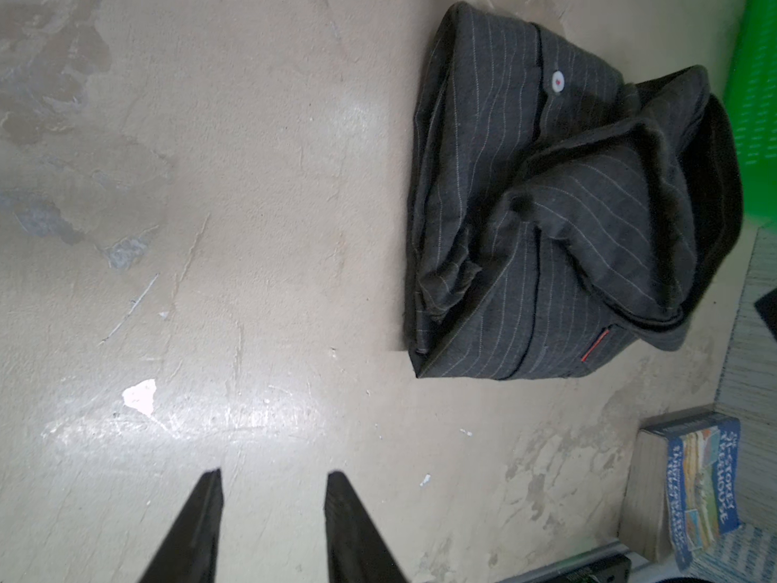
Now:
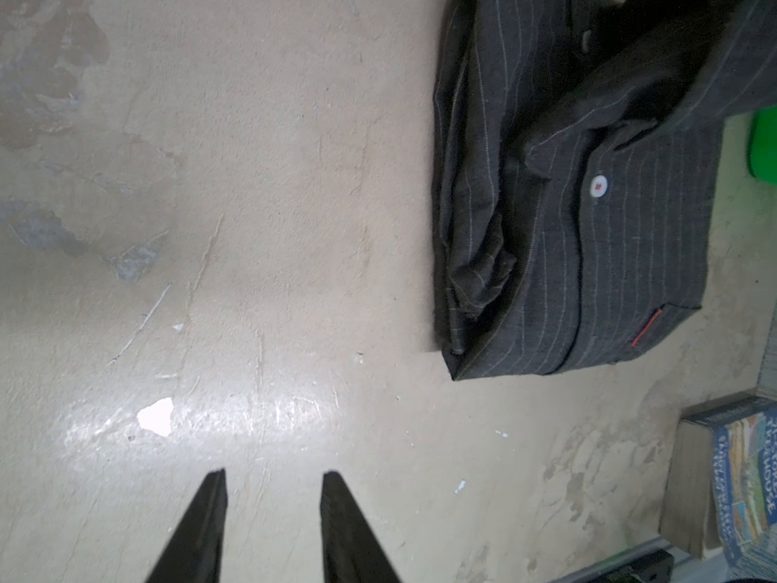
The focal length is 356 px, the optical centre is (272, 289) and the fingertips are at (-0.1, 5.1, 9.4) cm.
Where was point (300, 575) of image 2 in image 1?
[270, 555]
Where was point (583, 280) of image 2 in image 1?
[539, 293]
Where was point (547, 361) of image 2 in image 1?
[503, 366]
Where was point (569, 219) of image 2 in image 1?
[532, 237]
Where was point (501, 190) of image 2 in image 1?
[469, 207]
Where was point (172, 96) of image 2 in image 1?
[167, 104]
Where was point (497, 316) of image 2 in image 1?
[459, 318]
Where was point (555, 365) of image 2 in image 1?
[509, 371]
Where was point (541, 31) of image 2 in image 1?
[513, 67]
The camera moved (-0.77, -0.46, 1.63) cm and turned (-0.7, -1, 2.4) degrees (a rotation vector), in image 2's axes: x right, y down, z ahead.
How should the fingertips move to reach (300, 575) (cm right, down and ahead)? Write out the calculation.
Same point in image 1: (270, 555)
Lens distortion: small
Corrected for the turn = (270, 555) rotated by (0.7, 1, -2.4) degrees = (287, 548)
Parallax in y = 548 - 575 = -27 px
Pixels from centre = 548 - 289 = 259 px
Depth = (focal length · move down - pixels from centre · move ahead) / parallax = (356 · (-0.46) - 259 · 1.63) / (-27) = (-163.76 - 422.17) / (-27) = -585.93 / (-27) = 21.7 cm
Right of the camera ≈ 1.7 cm
Down from the camera ≈ 16.4 cm
Offset = (right, down, depth) - fingertips = (1.7, 16.4, 21.7) - (-0.1, 5.1, 9.4) = (1.8, 11.3, 12.3) cm
Would closing now pinch that exact spot? no
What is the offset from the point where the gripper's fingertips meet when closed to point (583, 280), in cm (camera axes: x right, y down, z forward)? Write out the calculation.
Same point in image 1: (539, 293)
Lens distortion: small
Corrected for the turn = (539, 293) rotated by (0.7, 1, -2.4) degrees = (549, 277)
Parallax in x = 549 - 583 = -34 px
Pixels from centre = 549 - 272 = 277 px
Depth = (focal length · move right - pixels from centre · move ahead) / parallax = (356 · (-0.77) - 277 · 1.63) / (-34) = (-274.12 - 451.51) / (-34) = -725.63 / (-34) = 21.3 cm
Right of the camera = (x - centre x) · depth / focal length = (583 - 272) · 21.3 / 356 = 18.6 cm
Down from the camera = (y - centre y) · depth / focal length = (280 - 289) · 21.3 / 356 = -0.5 cm
Offset = (right, down, depth) - fingertips = (18.6, -0.5, 21.3) - (-0.1, 5.1, 9.4) = (18.7, -5.6, 11.9) cm
Would closing now pinch that exact spot? no
